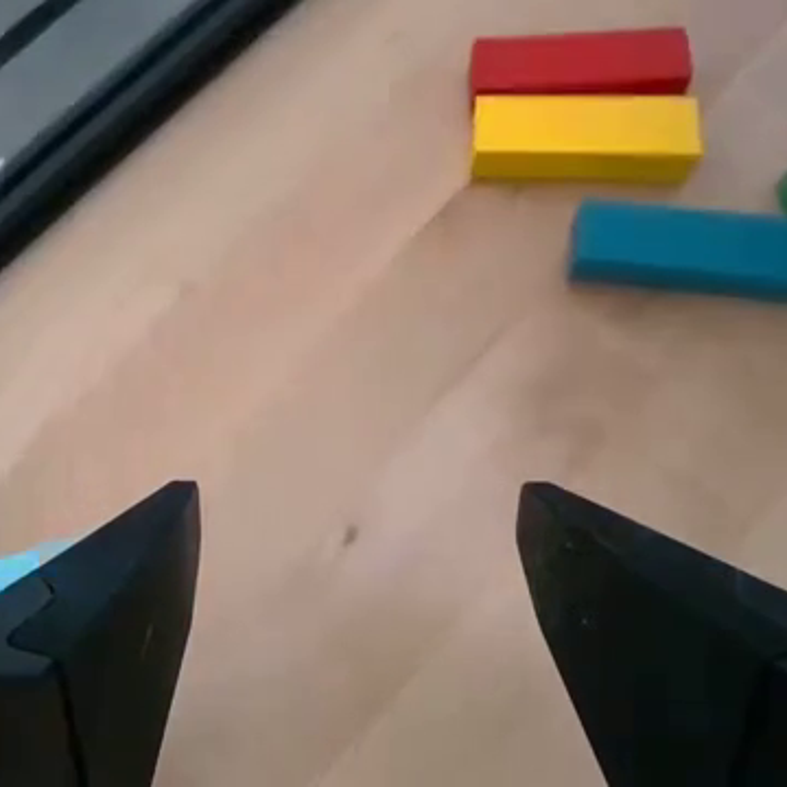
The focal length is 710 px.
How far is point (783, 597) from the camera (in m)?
0.068
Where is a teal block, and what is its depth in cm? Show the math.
Pixel: (661, 248)
Edges: (691, 292), (700, 209)
Apparent size = sqrt((700 - 691)**2 + (292 - 209)**2) = 83 px
Real size ~ 2.7 cm
Depth = focal length * real size / apparent size = 710 * 2.7 / 83 = 23.1 cm
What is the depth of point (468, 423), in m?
0.231
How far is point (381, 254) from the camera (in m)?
0.255
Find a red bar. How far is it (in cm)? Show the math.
Pixel: (621, 62)
Edges: (470, 65), (689, 60)
Apparent size = sqrt((689 - 470)**2 + (65 - 60)**2) = 219 px
Real size ~ 7.6 cm
Depth = focal length * real size / apparent size = 710 * 7.6 / 219 = 24.6 cm
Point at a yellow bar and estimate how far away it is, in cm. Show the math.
Pixel: (549, 138)
Edges: (473, 139), (700, 139)
Apparent size = 700 - 473 = 227 px
Real size ~ 7.6 cm
Depth = focal length * real size / apparent size = 710 * 7.6 / 227 = 23.8 cm
